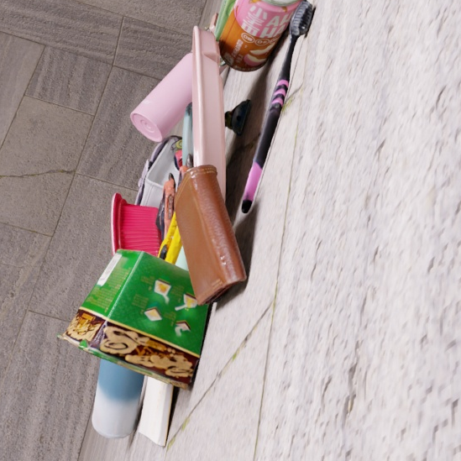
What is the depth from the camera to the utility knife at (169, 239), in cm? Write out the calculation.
Opposite edges: (175, 216), (158, 256)
True span parallel to the image plane ≈ 4.5 cm
Span in pixels = √((175 - 158)² + (256 - 216)²) = 43 px
Focal length ≈ 770 px
Depth = focal length × true span / span in pixels = 770 × 4.5 / 43 = 80.6 cm
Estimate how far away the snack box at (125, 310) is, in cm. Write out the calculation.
Opposite edges: (61, 334), (192, 383)
True span parallel to the image plane ≈ 13.4 cm
Span in pixels = √((192 - 61)² + (383 - 334)²) = 140 px
Depth = focal length × true span / span in pixels = 770 × 13.4 / 140 = 73.7 cm
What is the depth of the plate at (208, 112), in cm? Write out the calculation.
Opposite edges: (215, 38), (220, 191)
True span parallel to the image plane ≈ 16.3 cm
Span in pixels = √((220 - 215)² + (191 - 38)²) = 153 px
Depth = focal length × true span / span in pixels = 770 × 16.3 / 153 = 82.0 cm
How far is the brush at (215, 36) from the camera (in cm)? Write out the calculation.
Opposite edges: (215, 12), (223, 68)
True span parallel to the image plane ≈ 8.7 cm
Span in pixels = √((223 - 215)² + (68 - 12)²) = 57 px
Depth = focal length × true span / span in pixels = 770 × 8.7 / 57 = 117.5 cm
